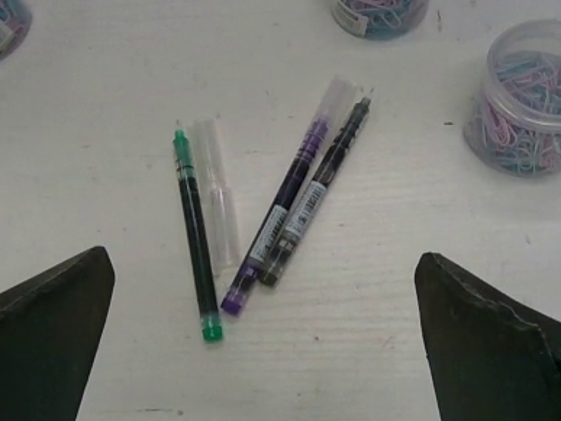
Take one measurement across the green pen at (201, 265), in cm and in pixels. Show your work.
Actual span ≈ 11.6 cm
Opposite edges: (179, 129), (214, 341)
Apparent span = √((214 - 179)² + (341 - 129)²) = 215 px
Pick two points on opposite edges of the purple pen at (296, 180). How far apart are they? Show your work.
Actual span ≈ 14.0 cm
Opposite edges: (230, 314), (346, 82)
Apparent span = √((346 - 230)² + (314 - 82)²) = 259 px
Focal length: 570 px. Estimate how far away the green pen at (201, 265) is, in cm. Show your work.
Depth = focal length × actual span / apparent span = 570 × 11.6 / 215 = 30.8 cm
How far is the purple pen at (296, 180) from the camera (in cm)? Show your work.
Depth = focal length × actual span / apparent span = 570 × 14.0 / 259 = 30.8 cm
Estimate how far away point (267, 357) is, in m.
0.271
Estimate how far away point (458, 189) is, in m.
0.294
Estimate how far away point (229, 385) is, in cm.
26.8
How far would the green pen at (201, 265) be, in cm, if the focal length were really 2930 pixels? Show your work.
Depth = focal length × actual span / apparent span = 2930 × 11.6 / 215 = 158.1 cm
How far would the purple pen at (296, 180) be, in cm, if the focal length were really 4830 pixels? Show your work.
Depth = focal length × actual span / apparent span = 4830 × 14.0 / 259 = 261.1 cm
